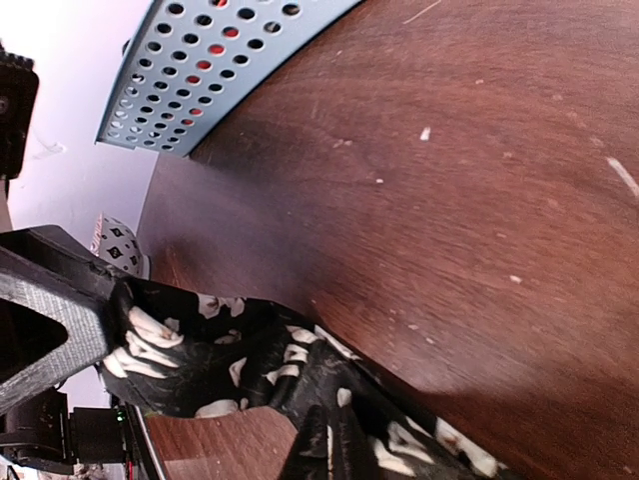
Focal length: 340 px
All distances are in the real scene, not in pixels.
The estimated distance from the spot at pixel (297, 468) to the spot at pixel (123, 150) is 44cm.
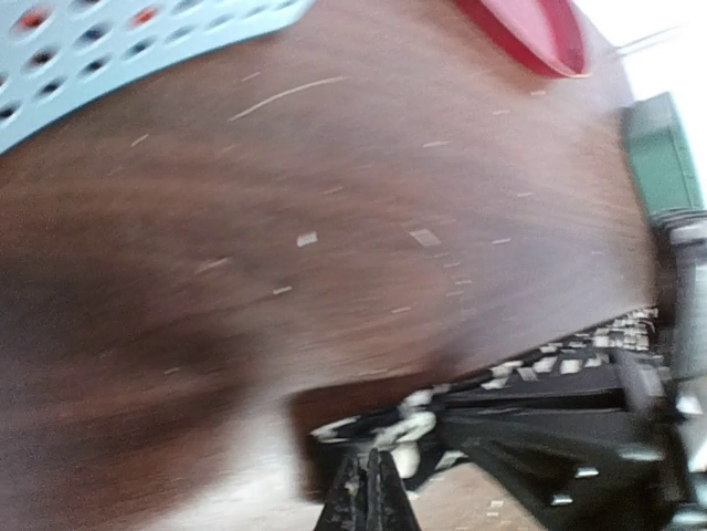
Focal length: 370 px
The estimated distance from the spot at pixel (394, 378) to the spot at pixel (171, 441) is 9cm.
